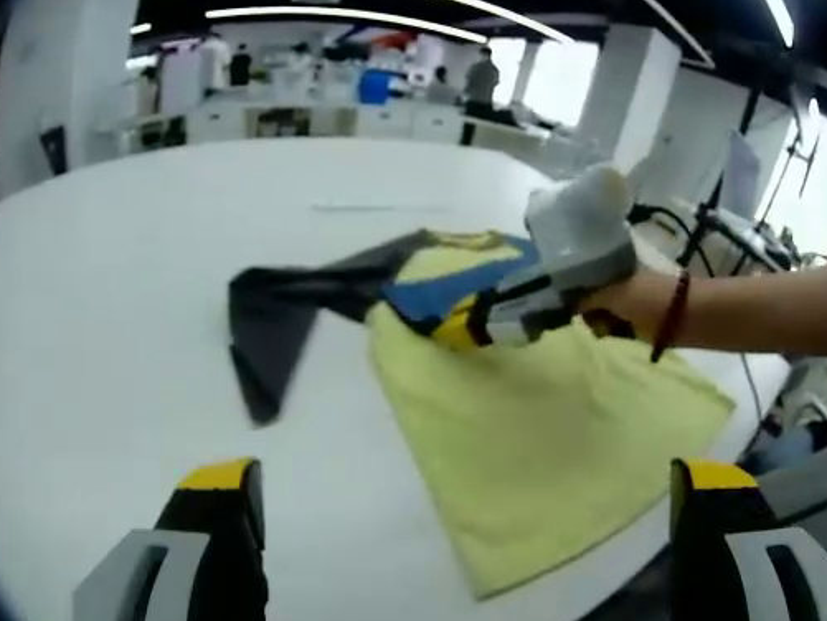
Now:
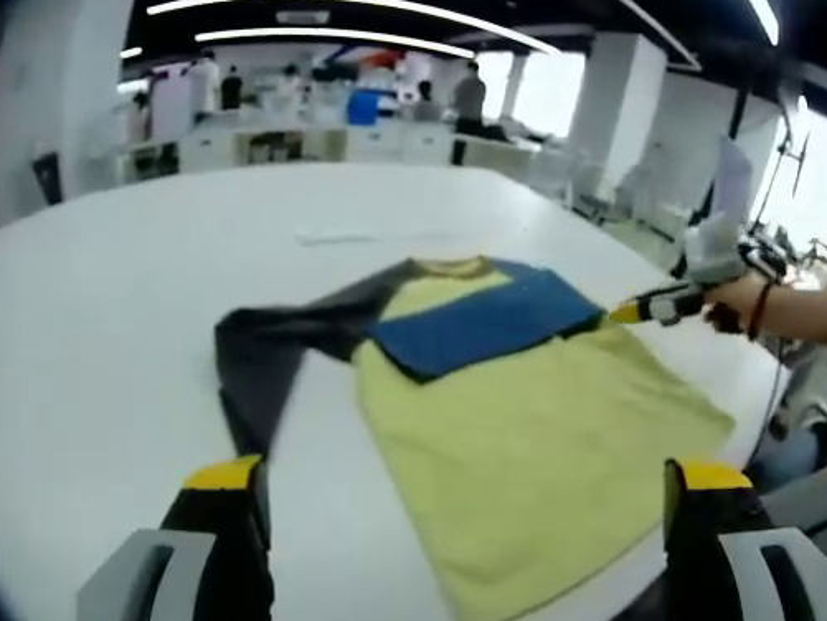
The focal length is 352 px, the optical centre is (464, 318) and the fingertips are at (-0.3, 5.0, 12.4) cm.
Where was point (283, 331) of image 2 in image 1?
[296, 289]
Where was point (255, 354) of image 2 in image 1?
[268, 308]
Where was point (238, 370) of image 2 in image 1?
[250, 327]
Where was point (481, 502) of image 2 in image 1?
[493, 465]
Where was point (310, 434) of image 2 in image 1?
[322, 390]
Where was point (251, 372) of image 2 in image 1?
[264, 329]
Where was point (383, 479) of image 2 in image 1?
[396, 438]
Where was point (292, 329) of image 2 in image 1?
[306, 288]
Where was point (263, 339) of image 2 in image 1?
[276, 296]
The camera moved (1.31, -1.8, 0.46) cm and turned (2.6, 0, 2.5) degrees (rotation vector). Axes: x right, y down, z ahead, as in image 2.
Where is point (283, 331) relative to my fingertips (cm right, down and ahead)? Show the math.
Same point in image 1: (296, 289)
Lens distortion: too large to triangulate
Depth by eye ~ 31.9 cm
Right of the camera ~ -18.1 cm
Down from the camera ~ 1.3 cm
Offset = (right, down, depth) - fingertips = (-18.1, 1.3, 31.9) - (-0.3, 5.0, 12.4) = (-17.8, -3.7, 19.5) cm
If I closed now, would that point be between the fingertips? no
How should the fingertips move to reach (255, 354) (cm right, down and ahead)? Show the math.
Same point in image 1: (268, 308)
Lens distortion: too large to triangulate
Depth by eye ~ 28.7 cm
Right of the camera ~ -19.6 cm
Down from the camera ~ 3.4 cm
Offset = (right, down, depth) - fingertips = (-19.6, 3.4, 28.7) - (-0.3, 5.0, 12.4) = (-19.3, -1.6, 16.3) cm
If I closed now, would that point be between the fingertips? no
